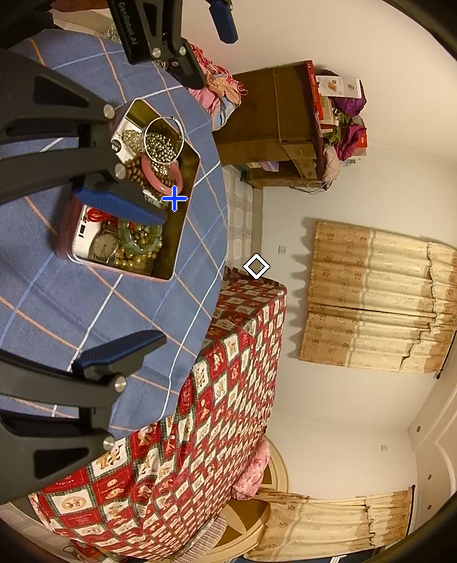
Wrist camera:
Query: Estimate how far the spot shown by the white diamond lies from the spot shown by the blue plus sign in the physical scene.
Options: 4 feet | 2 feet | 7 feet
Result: 7 feet
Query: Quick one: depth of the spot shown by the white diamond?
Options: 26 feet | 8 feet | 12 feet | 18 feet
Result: 8 feet
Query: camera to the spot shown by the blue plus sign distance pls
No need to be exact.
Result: 1 foot
